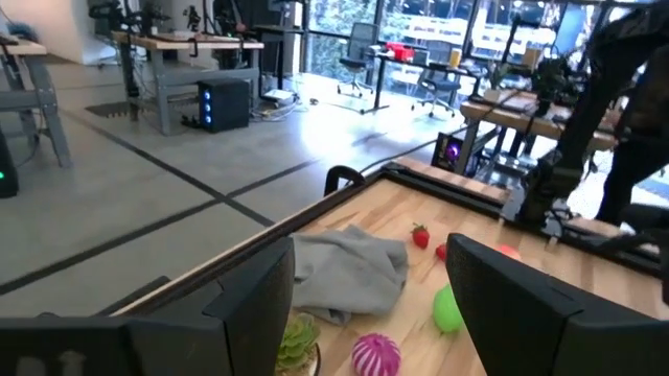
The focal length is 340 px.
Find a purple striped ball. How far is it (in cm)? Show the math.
Location: (374, 355)
Edges: (352, 354), (399, 354)
Size in pixels = 399 - 352 = 47 px
True size ≈ 5.4 cm
Distance from the camera = focal length × true size / size in pixels = 340 × 5.4 / 47 = 39.1 cm
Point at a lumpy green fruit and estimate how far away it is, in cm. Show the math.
Location: (446, 316)
Edges: (438, 292), (452, 331)
Size in pixels = √((452 - 438)² + (331 - 292)²) = 41 px
True size ≈ 5.4 cm
Distance from the camera = focal length × true size / size in pixels = 340 × 5.4 / 41 = 44.8 cm
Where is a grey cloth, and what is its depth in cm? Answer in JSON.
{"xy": [351, 264], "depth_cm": 49.5}
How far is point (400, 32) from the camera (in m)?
4.902
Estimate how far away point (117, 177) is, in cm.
250.0
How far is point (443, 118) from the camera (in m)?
5.025
